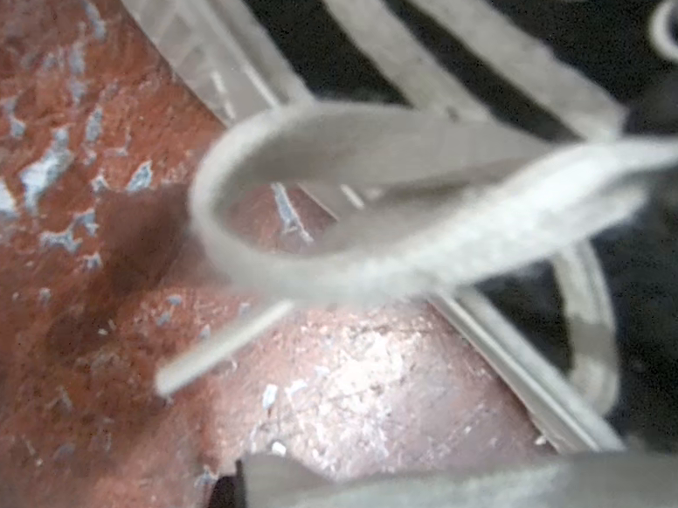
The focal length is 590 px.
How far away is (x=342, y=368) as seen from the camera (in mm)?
129

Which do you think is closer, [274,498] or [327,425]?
[274,498]

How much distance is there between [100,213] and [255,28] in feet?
0.164

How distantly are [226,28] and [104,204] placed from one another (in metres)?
0.045

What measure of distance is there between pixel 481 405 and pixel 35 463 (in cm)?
9.5

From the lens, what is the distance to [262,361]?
12.3 centimetres

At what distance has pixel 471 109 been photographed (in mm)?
74

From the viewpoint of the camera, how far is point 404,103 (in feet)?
0.244

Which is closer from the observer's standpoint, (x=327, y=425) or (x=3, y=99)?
(x=3, y=99)

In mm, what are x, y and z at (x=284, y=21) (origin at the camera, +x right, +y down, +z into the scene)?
(-7, -28, 73)

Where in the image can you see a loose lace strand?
(548, 492)

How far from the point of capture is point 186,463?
12.2 cm

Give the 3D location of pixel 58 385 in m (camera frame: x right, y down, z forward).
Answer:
(-0.054, 0.023, 0.109)

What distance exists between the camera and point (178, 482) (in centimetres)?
12.2

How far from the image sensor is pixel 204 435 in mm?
122

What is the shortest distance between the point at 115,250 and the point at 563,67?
0.079 meters

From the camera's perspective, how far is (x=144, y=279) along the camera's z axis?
4.35 inches

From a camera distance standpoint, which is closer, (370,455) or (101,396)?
(101,396)
